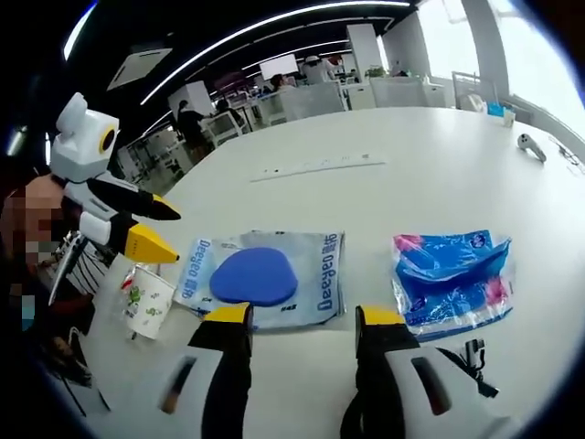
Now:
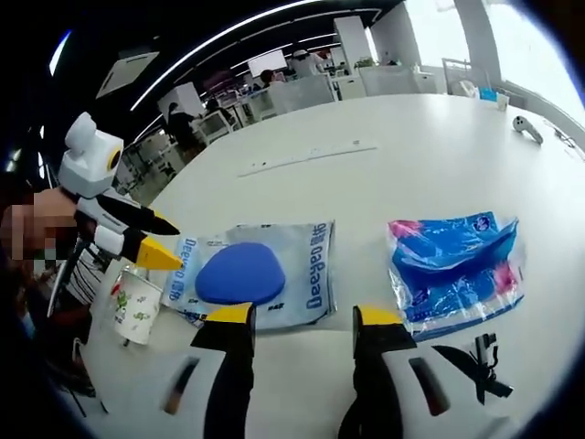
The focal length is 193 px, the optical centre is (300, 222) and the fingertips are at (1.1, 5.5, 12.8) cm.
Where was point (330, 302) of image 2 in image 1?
[339, 305]
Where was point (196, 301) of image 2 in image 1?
[210, 300]
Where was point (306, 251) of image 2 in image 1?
[318, 258]
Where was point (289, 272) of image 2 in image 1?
[301, 276]
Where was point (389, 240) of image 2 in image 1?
[394, 253]
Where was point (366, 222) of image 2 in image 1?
[374, 234]
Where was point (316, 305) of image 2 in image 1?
[327, 308]
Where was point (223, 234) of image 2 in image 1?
[237, 237]
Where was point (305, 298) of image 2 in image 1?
[316, 301]
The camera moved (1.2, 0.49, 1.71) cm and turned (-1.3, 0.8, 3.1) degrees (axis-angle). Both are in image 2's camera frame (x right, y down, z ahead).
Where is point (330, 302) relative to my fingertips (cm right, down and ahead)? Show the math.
Same point in image 1: (339, 305)
Lens distortion: too large to triangulate
Depth by eye ~ 12.8 cm
Right of the camera ~ 2.1 cm
Down from the camera ~ 5.7 cm
From the fingertips = (right, down, depth) - fingertips = (2.1, 5.7, 12.8) - (1.1, 5.5, 12.8) = (1.0, 0.2, 0.0) cm
If I closed now, would that point be between the fingertips? yes
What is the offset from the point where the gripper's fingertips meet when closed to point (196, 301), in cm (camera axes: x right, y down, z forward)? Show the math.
Same point in image 1: (210, 300)
Lens distortion: too large to triangulate
Depth by eye ~ 18.2 cm
Right of the camera ~ -11.6 cm
Down from the camera ~ 8.9 cm
From the fingertips = (right, down, depth) - fingertips = (-11.6, 8.9, 18.2) - (1.1, 5.5, 12.8) = (-12.7, 3.4, 5.4) cm
If I closed now, would that point be between the fingertips? no
